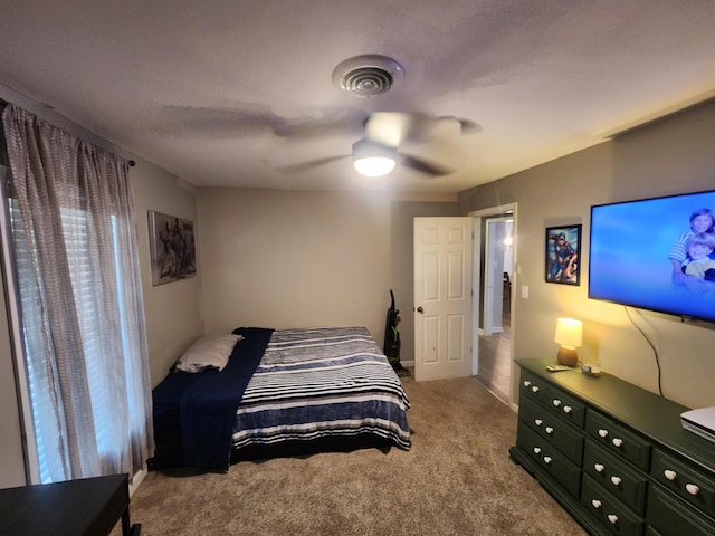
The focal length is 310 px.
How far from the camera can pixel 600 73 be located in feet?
4.02

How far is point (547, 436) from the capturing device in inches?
80.7

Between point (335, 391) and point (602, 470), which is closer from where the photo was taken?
point (602, 470)

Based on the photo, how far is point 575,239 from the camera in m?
2.31

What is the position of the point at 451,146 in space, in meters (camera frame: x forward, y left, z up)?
(2.15, -0.66, 0.85)

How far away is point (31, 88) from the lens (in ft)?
4.26

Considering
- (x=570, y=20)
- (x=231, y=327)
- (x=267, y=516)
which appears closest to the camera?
(x=570, y=20)

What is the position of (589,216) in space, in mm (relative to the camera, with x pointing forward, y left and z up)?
(2201, -1663, 373)

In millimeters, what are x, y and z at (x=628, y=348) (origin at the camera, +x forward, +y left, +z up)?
(1955, -1726, -516)

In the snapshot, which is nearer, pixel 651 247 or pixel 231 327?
pixel 651 247

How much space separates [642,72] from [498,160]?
1.28m

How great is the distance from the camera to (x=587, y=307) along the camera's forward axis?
2.25 meters

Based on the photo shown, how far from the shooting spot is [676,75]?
49.4 inches

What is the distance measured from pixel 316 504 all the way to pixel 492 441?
1515 mm

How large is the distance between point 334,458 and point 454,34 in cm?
268

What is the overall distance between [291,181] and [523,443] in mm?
3122

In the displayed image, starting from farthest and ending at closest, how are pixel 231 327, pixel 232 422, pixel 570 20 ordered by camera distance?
pixel 231 327, pixel 232 422, pixel 570 20

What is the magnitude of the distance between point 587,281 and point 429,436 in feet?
5.78

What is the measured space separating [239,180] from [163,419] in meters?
2.26

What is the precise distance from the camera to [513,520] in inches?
71.6

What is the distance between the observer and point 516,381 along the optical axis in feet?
9.95

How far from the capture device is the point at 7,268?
1227 mm

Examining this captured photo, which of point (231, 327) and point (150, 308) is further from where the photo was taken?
point (231, 327)
